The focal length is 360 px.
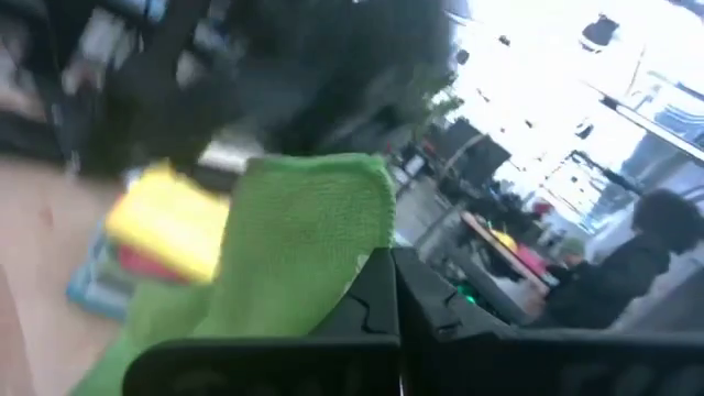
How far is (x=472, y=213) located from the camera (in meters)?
3.30

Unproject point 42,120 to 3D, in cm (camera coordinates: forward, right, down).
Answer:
(45.8, -40.4, -10.3)

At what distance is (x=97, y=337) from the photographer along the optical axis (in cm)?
31.5

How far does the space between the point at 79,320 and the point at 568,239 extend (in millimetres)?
3496

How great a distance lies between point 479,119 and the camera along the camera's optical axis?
339.5cm

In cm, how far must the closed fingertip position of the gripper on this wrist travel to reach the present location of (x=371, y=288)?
3.3

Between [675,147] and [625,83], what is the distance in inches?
26.97

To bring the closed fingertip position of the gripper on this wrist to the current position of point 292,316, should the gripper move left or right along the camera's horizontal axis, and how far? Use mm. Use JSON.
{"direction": "left", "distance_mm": 33}

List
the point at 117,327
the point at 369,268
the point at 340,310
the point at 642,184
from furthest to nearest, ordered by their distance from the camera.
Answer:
the point at 642,184 → the point at 117,327 → the point at 369,268 → the point at 340,310

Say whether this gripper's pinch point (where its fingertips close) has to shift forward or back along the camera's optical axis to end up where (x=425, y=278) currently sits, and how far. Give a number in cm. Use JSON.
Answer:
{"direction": "back", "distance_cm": 2.7}

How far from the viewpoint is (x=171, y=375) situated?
3.6 centimetres

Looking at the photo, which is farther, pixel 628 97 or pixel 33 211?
pixel 628 97

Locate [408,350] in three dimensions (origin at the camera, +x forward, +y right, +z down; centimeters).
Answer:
(8.1, 1.2, 3.4)

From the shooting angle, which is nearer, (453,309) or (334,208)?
(453,309)

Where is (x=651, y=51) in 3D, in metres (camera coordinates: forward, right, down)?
(3.028, 2.543, -1.273)

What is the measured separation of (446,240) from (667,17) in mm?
2657

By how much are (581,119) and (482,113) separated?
2.787 feet

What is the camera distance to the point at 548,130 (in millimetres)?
3242

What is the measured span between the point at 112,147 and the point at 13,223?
0.17 metres

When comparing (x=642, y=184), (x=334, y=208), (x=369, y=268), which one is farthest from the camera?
(x=642, y=184)

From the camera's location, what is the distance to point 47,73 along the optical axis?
50.0 centimetres

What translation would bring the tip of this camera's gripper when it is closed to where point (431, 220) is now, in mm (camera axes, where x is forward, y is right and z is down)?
(3301, 724, 179)

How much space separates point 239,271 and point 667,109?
13.207 feet

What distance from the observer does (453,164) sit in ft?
10.98

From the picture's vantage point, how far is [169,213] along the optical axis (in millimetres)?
365

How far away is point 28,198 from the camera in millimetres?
378

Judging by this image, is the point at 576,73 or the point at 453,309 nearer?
the point at 453,309
